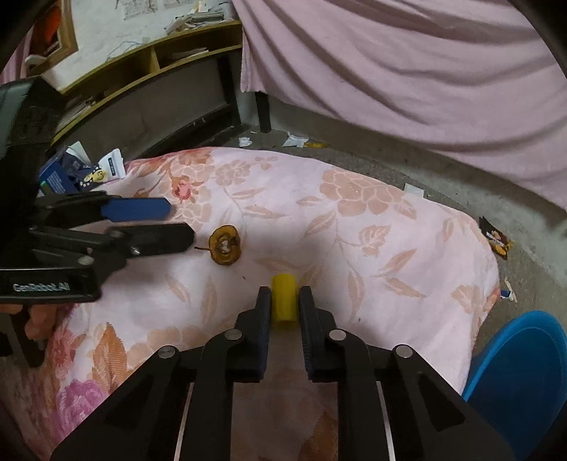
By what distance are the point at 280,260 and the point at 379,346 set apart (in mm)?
79

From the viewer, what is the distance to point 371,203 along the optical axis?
14.5 cm

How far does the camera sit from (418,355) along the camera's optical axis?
6.0cm

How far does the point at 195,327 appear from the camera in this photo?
11.3 centimetres

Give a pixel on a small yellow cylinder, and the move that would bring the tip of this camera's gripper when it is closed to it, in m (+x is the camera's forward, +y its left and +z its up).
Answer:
[283, 300], offset (-0.017, 0.000, 0.003)

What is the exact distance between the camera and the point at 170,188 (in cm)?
19.2

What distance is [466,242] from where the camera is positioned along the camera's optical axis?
0.380 ft

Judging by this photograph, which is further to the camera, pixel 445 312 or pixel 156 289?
pixel 156 289

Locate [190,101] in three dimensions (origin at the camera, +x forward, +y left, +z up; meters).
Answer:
(1.035, 0.541, 0.802)

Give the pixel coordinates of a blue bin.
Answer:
(525, 369)

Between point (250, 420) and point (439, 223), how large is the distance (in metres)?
0.168

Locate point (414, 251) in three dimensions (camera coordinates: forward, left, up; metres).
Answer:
(0.119, -0.084, -0.009)

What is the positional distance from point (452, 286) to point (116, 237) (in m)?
0.186

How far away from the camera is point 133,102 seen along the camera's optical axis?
2.517ft

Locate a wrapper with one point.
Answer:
(496,241)

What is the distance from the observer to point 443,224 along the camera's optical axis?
12.5 centimetres

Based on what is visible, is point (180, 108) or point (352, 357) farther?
point (180, 108)

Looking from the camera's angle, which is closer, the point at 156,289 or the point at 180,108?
the point at 156,289

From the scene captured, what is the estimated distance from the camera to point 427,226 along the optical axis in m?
0.126

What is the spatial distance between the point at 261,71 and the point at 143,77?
545 mm
